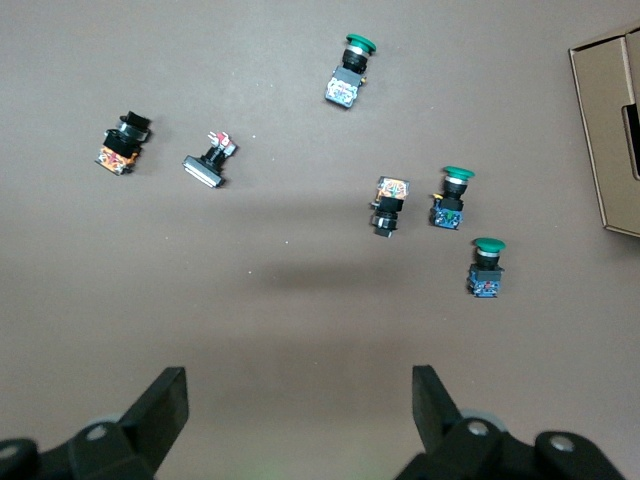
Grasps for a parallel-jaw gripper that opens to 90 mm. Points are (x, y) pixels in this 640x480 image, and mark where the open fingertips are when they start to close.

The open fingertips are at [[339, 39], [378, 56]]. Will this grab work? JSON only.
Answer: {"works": true}

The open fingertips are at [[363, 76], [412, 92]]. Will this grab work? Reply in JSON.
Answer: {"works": false, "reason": "finger_hits_object"}

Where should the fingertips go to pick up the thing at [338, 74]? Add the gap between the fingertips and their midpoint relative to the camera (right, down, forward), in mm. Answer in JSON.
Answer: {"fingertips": [[328, 64], [372, 84]], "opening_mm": 59, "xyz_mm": [35, -207, 477]}

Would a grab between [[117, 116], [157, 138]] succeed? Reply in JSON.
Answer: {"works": true}

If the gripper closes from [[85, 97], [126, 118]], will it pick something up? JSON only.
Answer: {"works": false, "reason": "finger_hits_object"}

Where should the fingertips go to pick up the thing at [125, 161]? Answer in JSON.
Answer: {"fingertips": [[113, 123], [141, 168]]}

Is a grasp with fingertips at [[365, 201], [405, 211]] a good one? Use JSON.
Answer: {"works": true}

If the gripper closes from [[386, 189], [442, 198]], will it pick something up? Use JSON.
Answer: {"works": false, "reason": "finger_hits_object"}

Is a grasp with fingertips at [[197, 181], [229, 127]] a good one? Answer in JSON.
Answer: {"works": true}

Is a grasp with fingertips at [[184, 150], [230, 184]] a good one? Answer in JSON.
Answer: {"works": true}

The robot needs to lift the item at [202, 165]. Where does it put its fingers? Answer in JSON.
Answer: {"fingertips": [[203, 144], [213, 189]]}

